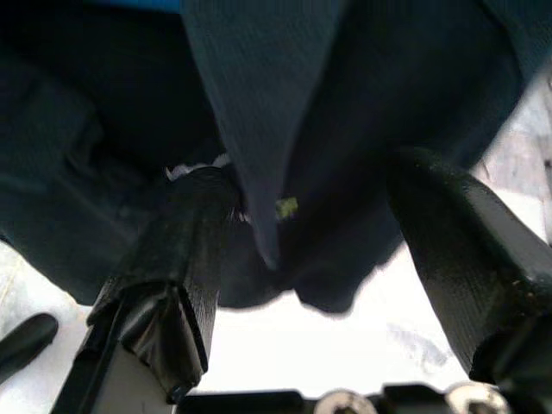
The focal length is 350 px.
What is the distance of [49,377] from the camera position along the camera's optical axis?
2.230 ft

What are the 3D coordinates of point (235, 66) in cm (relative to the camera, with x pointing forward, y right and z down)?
(7.0, -0.8, -2.7)

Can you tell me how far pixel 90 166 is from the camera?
0.140m

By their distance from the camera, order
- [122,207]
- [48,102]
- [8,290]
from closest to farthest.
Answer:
1. [48,102]
2. [122,207]
3. [8,290]

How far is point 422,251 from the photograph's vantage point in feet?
0.264

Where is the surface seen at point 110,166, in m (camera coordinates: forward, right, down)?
(0.149, -0.071, -0.015)

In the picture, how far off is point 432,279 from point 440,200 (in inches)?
0.70

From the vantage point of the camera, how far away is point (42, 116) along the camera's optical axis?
120mm

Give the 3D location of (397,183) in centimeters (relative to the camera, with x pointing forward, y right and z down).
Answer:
(9.1, 3.1, -0.5)

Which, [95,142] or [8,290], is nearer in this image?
[95,142]

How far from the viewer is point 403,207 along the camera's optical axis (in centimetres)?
8.9

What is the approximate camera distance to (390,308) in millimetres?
846

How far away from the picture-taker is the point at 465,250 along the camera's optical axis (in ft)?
0.210

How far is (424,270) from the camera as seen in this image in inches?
3.14

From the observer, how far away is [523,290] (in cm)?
5.5

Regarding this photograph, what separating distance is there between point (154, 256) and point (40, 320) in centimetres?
83.1

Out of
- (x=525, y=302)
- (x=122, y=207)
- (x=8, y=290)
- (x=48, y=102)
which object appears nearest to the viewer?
(x=525, y=302)

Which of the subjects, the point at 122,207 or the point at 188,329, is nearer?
the point at 188,329

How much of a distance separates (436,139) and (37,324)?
33.23 inches

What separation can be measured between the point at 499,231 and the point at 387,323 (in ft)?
2.779

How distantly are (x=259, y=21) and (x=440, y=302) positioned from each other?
2.66 inches

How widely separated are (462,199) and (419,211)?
0.014m

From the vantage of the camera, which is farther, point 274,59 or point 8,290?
point 8,290
